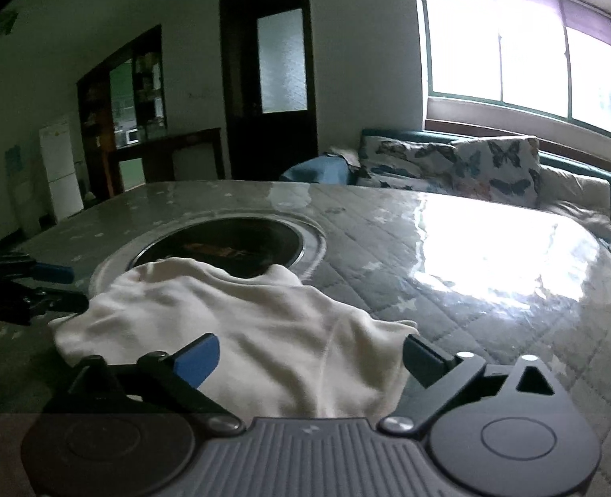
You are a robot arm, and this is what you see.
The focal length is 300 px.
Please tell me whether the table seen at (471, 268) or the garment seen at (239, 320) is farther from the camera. the table
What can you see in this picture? A pale cloth lies crumpled on a shiny table with a quilted pattern, between dark grippers, with a sofa, a bright window and a dark door behind it.
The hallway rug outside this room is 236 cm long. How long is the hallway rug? The hallway rug is 236 cm long.
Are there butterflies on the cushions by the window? Yes, there are.
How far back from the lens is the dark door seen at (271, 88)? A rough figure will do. roughly 250 centimetres
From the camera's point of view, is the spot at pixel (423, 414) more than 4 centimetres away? yes
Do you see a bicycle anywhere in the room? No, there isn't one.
